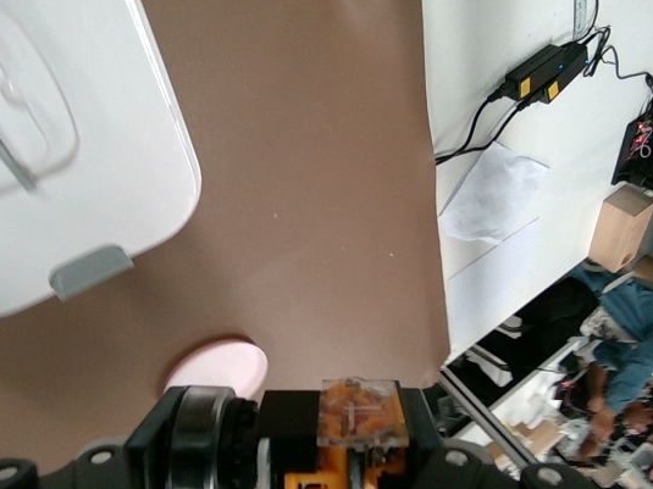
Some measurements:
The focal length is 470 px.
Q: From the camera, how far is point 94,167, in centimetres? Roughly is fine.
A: 35 cm
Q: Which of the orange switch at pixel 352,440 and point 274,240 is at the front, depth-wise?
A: the orange switch at pixel 352,440
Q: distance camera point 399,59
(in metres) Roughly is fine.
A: 0.64 m
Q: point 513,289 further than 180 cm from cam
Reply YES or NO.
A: NO
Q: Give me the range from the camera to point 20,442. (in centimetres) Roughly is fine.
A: 66 cm
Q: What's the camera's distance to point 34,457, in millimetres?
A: 688 mm
